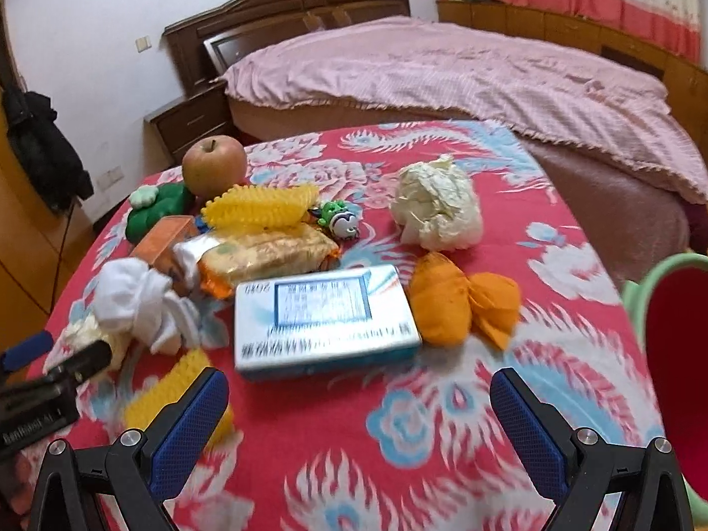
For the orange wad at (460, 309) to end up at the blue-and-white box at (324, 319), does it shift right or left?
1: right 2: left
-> 2: left
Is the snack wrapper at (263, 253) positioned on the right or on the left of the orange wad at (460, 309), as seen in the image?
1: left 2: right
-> 1: left
